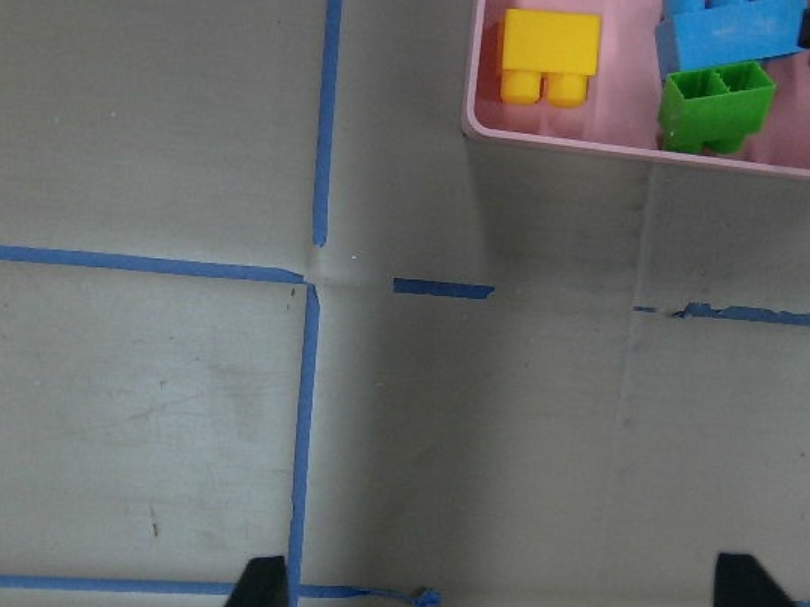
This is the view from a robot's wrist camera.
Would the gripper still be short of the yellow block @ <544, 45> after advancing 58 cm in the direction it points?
No
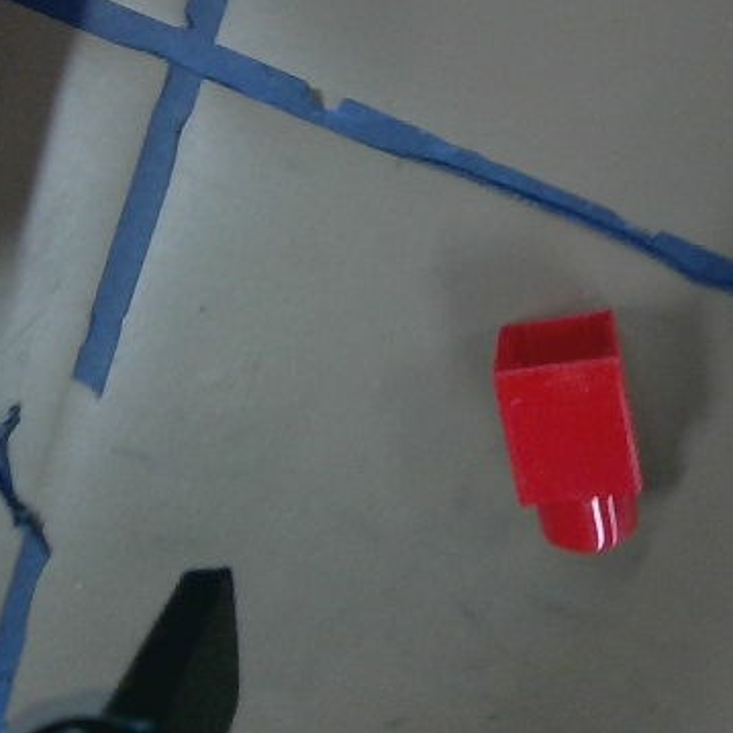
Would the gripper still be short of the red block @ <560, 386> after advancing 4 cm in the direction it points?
Yes
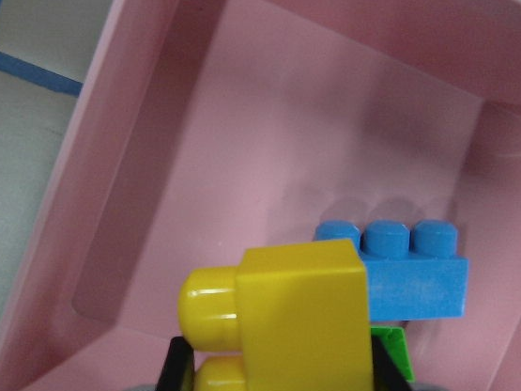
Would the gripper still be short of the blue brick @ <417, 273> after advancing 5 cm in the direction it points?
Yes
